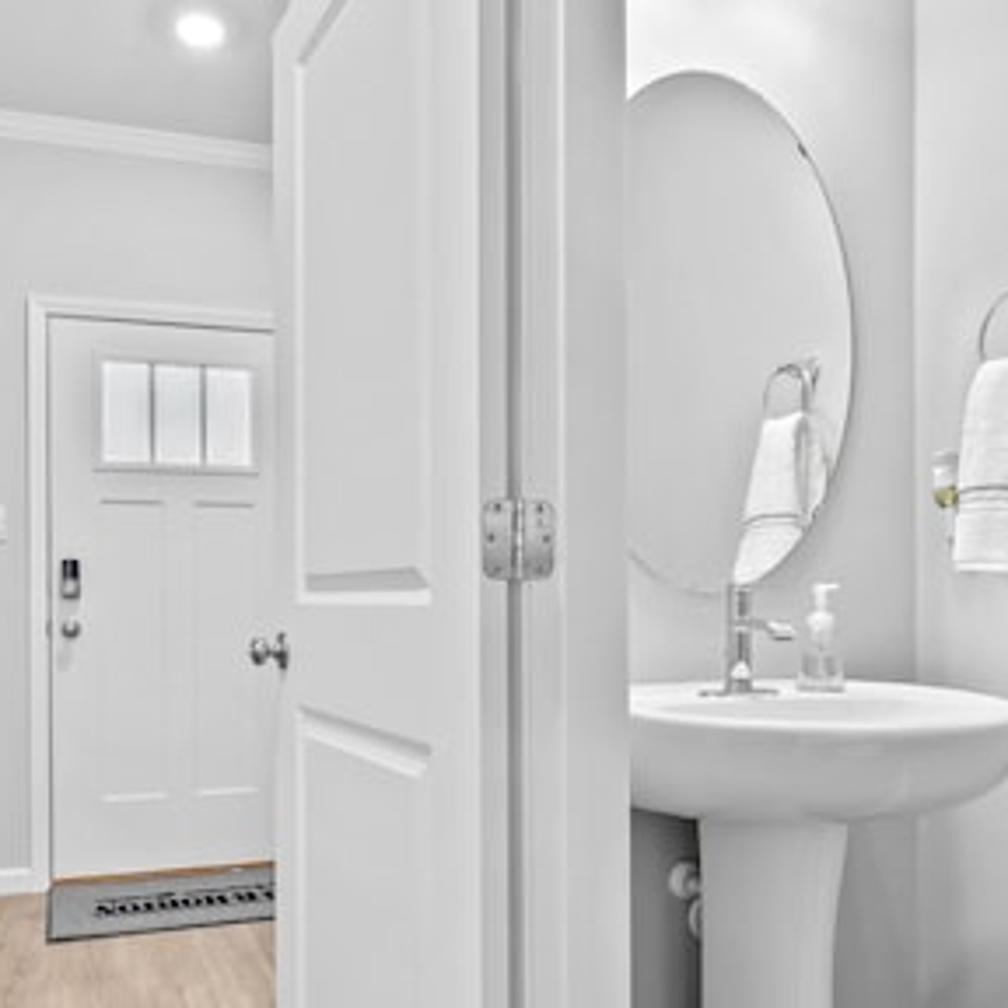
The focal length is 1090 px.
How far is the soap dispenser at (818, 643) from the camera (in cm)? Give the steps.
Opposite edges: (821, 582), (821, 691)
Physical size ≈ 17.0 cm
Size in the image = 691 - 582 = 109 px
Distance = focal length × physical size / size in the image = 1090 × 17.0 / 109 = 170.0 cm
